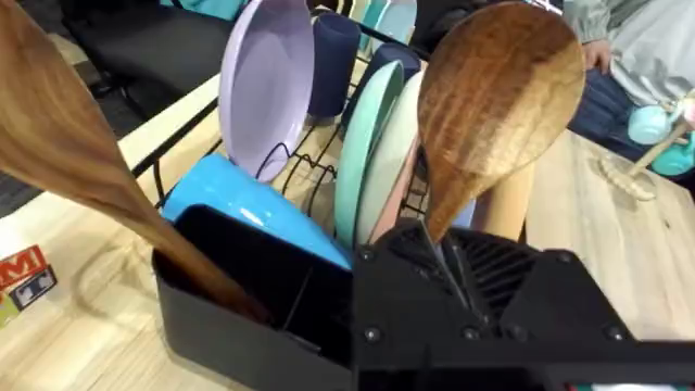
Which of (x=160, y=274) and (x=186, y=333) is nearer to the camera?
(x=160, y=274)

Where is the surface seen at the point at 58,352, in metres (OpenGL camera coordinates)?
(-0.195, -0.104, -0.269)

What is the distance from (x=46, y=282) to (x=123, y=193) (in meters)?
0.200

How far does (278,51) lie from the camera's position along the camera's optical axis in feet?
1.266

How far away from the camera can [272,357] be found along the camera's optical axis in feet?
0.671

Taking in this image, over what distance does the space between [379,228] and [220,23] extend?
139.2 centimetres

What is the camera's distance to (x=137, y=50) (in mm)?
1169

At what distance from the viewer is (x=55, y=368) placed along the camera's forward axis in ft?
0.861

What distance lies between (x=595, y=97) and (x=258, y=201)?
38.45 inches

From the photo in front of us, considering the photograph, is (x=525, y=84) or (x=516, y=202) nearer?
(x=525, y=84)

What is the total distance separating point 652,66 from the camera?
877 mm

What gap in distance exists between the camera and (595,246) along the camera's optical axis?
0.527 m

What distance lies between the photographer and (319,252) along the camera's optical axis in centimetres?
28.6

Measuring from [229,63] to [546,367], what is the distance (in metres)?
0.264

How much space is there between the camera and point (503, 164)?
0.194 meters

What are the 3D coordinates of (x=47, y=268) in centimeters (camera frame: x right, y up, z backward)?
(-20.7, -4.8, -27.6)

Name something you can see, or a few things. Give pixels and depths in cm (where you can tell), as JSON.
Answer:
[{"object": "brown wooden spoon", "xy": [494, 103], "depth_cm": 19.0}, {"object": "black utensil holder", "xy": [244, 288]}]

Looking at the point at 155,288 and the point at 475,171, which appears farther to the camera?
the point at 155,288
